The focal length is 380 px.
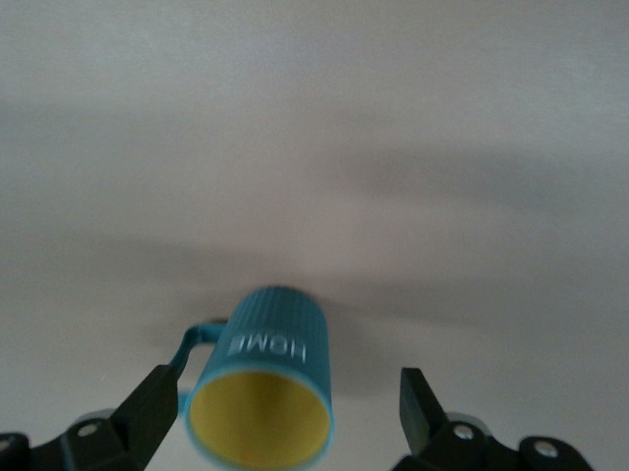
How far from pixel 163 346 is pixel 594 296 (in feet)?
1.094

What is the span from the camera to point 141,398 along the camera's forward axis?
122mm

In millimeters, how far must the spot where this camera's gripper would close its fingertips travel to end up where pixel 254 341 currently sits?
63

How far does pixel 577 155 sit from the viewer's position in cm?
24.4

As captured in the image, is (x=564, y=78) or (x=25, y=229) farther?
(x=25, y=229)

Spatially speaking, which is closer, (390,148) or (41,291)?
(390,148)

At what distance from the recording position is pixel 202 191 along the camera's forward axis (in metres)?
0.264

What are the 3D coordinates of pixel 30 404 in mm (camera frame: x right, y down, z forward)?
(-255, 150, 337)

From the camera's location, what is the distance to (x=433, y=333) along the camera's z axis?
293mm

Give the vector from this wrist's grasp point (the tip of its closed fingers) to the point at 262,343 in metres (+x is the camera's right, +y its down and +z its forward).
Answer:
(-0.021, 0.002, 0.057)

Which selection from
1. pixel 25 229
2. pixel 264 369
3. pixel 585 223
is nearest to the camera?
pixel 264 369

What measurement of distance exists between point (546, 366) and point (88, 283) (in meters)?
0.365

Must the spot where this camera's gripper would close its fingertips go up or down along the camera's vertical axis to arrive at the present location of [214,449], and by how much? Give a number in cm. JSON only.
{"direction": "down", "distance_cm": 6.5}

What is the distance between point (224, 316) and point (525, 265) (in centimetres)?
22.7

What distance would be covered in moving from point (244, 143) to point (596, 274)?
0.868 feet

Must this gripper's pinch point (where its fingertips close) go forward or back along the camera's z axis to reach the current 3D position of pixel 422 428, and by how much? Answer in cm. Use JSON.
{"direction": "back", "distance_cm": 4.7}

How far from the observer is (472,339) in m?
0.293

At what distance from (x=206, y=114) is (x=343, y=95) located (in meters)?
0.089

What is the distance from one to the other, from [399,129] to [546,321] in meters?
0.184

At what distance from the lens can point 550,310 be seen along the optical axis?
0.924 ft

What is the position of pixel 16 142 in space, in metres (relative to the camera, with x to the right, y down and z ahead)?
(-0.207, -0.065, 0.259)

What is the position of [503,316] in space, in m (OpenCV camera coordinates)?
(0.141, 0.060, 0.285)

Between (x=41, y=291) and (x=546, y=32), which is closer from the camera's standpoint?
(x=546, y=32)

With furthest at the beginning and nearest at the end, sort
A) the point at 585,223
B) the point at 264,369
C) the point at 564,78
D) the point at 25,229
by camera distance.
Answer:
the point at 25,229 > the point at 585,223 > the point at 564,78 > the point at 264,369

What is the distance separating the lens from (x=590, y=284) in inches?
10.75

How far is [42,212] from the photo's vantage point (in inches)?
10.84

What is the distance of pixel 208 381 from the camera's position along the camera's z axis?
0.687 ft
